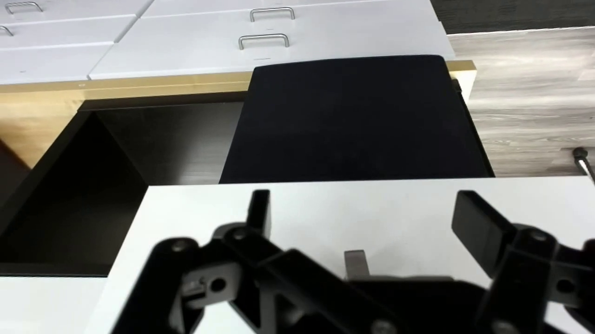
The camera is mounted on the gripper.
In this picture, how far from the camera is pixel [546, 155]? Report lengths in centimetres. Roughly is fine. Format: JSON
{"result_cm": 206}

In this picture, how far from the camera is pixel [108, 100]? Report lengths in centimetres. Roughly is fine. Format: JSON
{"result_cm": 73}

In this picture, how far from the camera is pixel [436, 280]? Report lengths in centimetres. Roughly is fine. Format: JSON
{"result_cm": 10}

